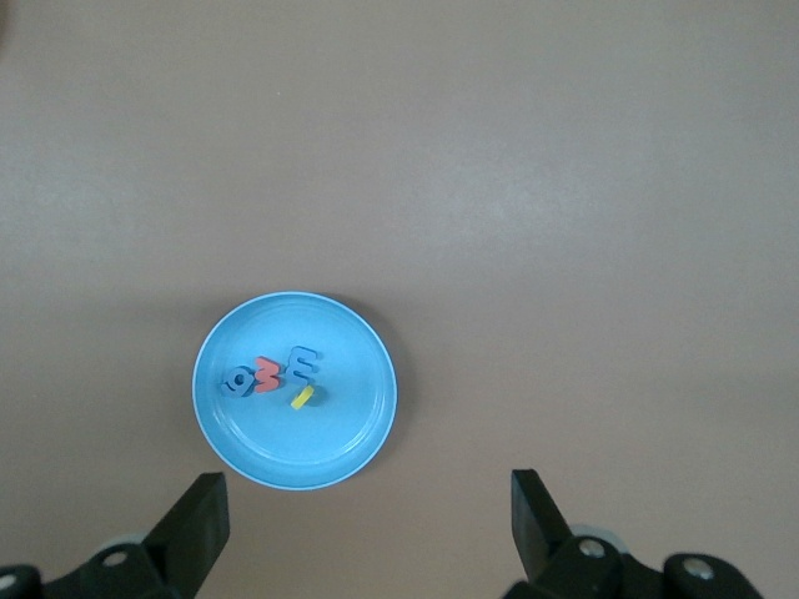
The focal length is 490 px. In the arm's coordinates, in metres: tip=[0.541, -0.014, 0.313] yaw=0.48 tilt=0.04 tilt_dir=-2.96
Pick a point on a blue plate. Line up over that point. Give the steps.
Blue plate: pixel (337, 437)
Spot straight below the gripper: (399, 328)
Error right in the picture ≈ -0.065 m
Error up in the picture ≈ -0.110 m
Picture right, in the arm's axes = (cos(yaw), sin(yaw)) = (cos(0.48), sin(0.48)) = (0.887, 0.462)
Picture up, in the arm's axes = (-sin(yaw), cos(yaw)) = (-0.462, 0.887)
Move = error right * picture right + error up * picture up = -0.065 * (0.887, 0.462) + (-0.110) * (-0.462, 0.887) = (-0.007, -0.128) m
New position = tip + move = (0.541, -0.014) + (-0.007, -0.128) = (0.534, -0.142) m
Length of the move = sqrt((-0.007)^2 + (-0.128)^2) = 0.128 m
Lined up to begin with (within 0.02 m)? 0.128 >= 0.02, so no
